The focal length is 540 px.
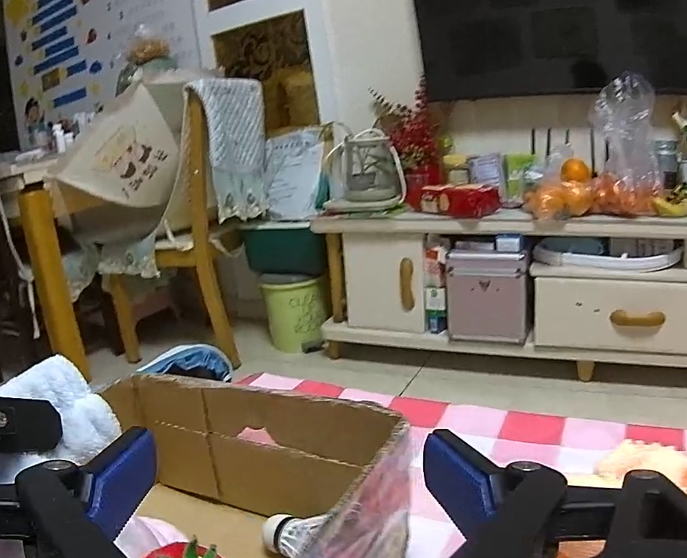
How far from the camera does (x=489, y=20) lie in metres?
1.323

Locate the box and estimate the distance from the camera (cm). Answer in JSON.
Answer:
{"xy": [262, 436], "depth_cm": 31.3}

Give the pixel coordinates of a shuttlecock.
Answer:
[290,530]

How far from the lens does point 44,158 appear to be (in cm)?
136.1

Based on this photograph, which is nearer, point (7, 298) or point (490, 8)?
point (490, 8)

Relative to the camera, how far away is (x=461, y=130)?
1497mm

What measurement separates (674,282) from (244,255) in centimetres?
129.9

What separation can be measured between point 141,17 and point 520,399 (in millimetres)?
1909

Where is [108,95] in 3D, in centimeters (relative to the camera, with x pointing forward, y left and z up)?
(208.4, 98.2, 79.5)

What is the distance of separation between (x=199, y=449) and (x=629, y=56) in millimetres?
1376

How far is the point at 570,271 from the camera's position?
46.47 inches

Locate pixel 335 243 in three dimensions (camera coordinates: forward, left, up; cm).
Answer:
(148.2, 2.1, 9.6)

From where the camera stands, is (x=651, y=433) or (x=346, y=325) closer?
(x=651, y=433)

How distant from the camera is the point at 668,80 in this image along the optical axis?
1.155 meters

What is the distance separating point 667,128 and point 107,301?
178.2 centimetres

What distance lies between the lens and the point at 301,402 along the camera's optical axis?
29.4cm

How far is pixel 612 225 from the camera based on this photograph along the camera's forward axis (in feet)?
3.669

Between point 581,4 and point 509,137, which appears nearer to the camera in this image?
point 581,4

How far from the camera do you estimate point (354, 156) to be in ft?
4.974
